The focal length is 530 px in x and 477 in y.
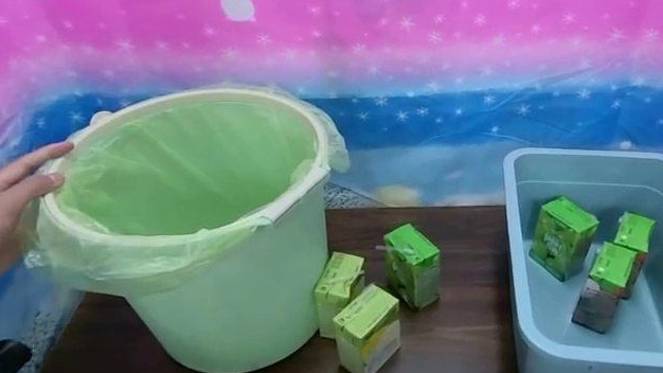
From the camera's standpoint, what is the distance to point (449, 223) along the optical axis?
2.687 feet

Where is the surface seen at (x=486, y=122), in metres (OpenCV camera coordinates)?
(0.225, -0.103, 0.742)

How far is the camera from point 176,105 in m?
0.62

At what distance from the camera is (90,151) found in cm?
57.2

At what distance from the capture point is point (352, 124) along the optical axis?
75.3cm

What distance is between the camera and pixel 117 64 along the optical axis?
0.72 m

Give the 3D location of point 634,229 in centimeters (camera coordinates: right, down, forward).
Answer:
(37.5, 6.0, 61.6)

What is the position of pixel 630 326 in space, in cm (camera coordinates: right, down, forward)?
(37.8, 19.8, 63.7)

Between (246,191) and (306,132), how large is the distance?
0.531ft

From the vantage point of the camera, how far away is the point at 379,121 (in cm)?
74.3

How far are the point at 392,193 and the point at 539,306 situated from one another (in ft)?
0.93

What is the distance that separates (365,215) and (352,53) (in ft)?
0.97

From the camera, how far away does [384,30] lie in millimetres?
651

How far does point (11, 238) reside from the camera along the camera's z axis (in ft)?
1.60

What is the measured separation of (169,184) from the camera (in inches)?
26.29

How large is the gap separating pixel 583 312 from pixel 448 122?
0.33 metres

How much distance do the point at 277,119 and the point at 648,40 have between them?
49.7 centimetres
